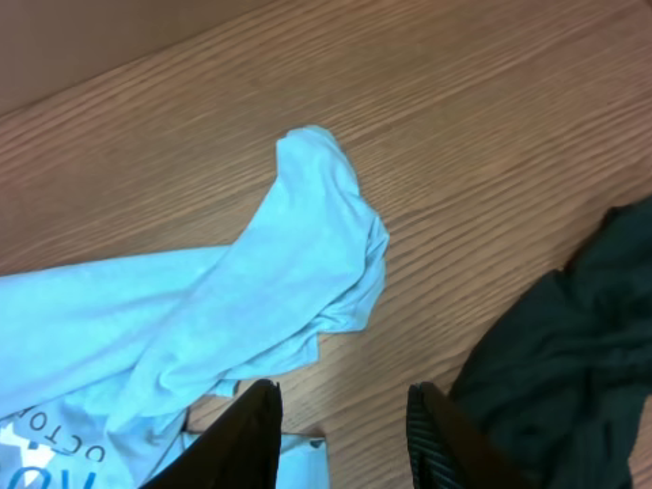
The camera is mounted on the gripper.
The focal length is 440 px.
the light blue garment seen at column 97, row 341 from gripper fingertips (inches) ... 13.8
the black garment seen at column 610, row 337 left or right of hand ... right
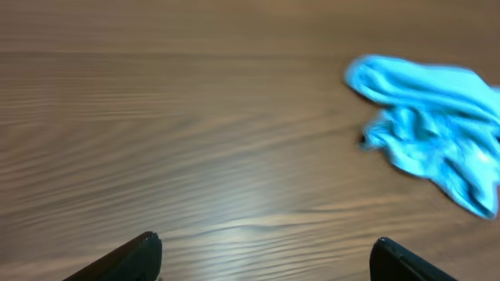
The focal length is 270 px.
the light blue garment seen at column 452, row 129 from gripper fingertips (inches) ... 14.9
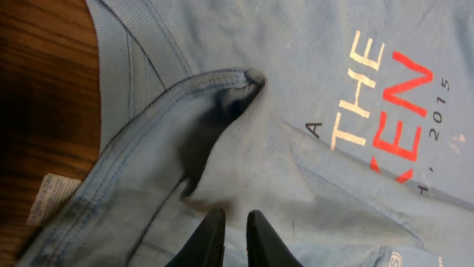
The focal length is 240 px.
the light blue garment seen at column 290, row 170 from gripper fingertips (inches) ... 3.2
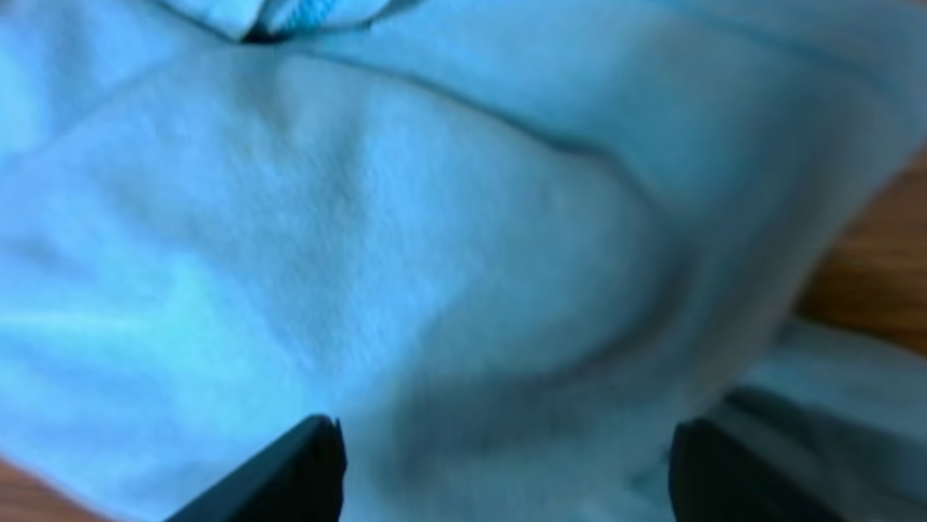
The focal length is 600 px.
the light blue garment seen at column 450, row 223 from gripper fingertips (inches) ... 1.9
